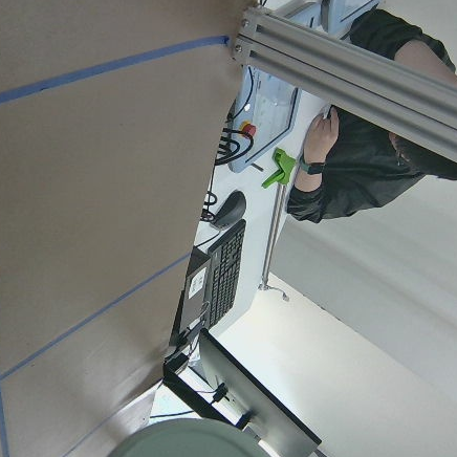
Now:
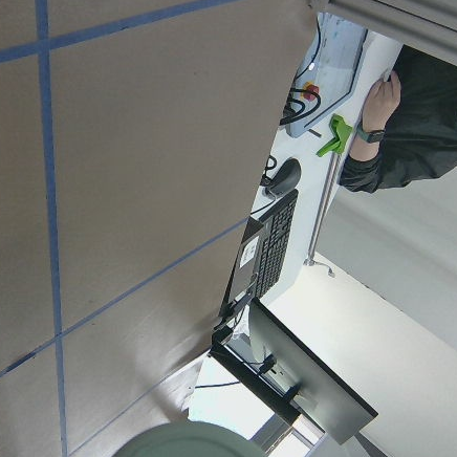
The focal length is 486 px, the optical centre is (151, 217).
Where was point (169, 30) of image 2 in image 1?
[90, 88]
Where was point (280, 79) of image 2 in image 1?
[211, 125]
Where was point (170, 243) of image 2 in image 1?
[109, 282]
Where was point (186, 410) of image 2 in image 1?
hidden
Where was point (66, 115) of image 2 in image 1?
out of view
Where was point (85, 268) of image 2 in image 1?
[19, 313]
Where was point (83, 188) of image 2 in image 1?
[11, 237]
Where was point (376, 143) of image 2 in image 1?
[318, 174]
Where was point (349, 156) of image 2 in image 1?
[294, 186]
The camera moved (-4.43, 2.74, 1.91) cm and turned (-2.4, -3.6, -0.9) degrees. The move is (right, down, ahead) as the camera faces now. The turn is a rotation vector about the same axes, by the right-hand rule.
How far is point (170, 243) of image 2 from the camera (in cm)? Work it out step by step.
Match in image 1: (109, 282)
Lens distortion: small
With the camera's turn undone = (109, 282) rotated by (2.4, 3.6, 0.9) degrees = (139, 261)
Shift in x = 139 - 170 = -31 px
Pixels from centre = 139 - 151 = -12 px
Depth = (focal length * move right - pixels from centre * move ahead) / shift = (486 * (-4.43) - (-12) * 1.91) / (-31) = (-2152.98 - (-22.92)) / (-31) = -2130.06 / (-31) = 68.7 cm
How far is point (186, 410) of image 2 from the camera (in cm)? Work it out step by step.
Match in image 1: hidden, so can't triangulate
Depth by eye ≈ 130.7 cm
